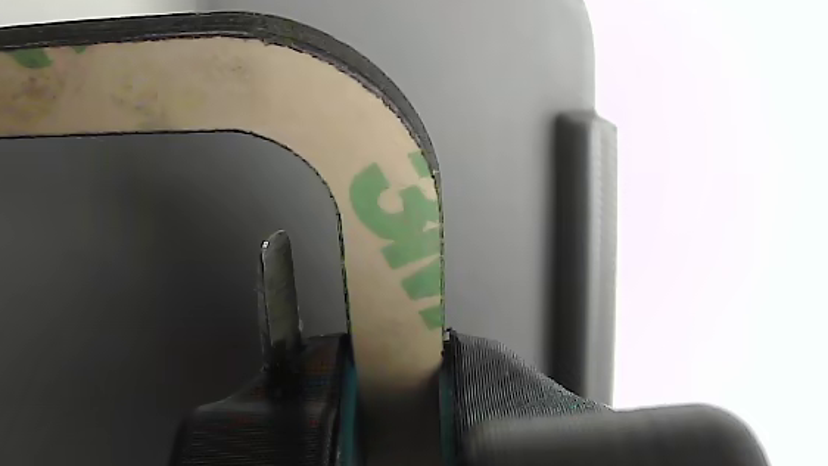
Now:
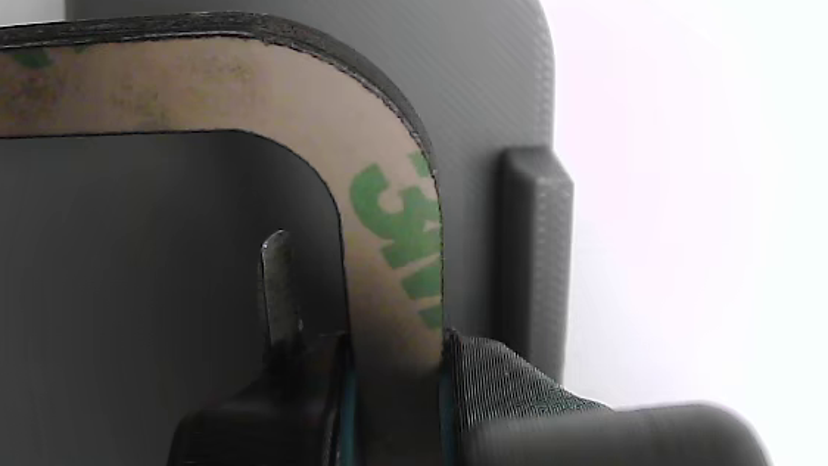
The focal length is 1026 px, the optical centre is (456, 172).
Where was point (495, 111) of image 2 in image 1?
[551, 83]
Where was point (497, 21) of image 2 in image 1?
[551, 10]
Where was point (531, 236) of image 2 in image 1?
[583, 176]
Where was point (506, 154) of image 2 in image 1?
[560, 118]
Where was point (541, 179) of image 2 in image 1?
[590, 128]
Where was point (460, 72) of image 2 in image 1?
[522, 51]
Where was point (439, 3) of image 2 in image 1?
out of view
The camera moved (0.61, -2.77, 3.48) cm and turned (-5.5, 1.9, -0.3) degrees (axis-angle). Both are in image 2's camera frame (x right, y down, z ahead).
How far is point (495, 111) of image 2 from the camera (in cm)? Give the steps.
Same point in image 1: (551, 83)
Lens distortion: small
With the camera's turn undone = (551, 83) rotated by (5.5, -1.9, 0.3) degrees = (518, -17)
Disparity in y = -17 − 111 = -128 px
Pixels from centre = -17 − 172 = -189 px
Depth = (focal length × move down − pixels from centre × move ahead) / disparity = (1026 × (-2.77) − (-189) × 3.48) / (-128) = (-2842.02 − (-657.72)) / (-128) = -2184.3 / (-128) = 17.1 cm
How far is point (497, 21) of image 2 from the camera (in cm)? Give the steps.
Same point in image 1: (551, 10)
Lens distortion: small
With the camera's turn undone = (551, 10) rotated by (5.5, -1.9, 0.3) degrees = (519, -92)
Disparity in y = -92 − 21 = -113 px
Pixels from centre = -92 − 172 = -264 px
Depth = (focal length × move down − pixels from centre × move ahead) / disparity = (1026 × (-2.77) − (-264) × 3.48) / (-113) = (-2842.02 − (-918.72)) / (-113) = -1923.3 / (-113) = 17.0 cm
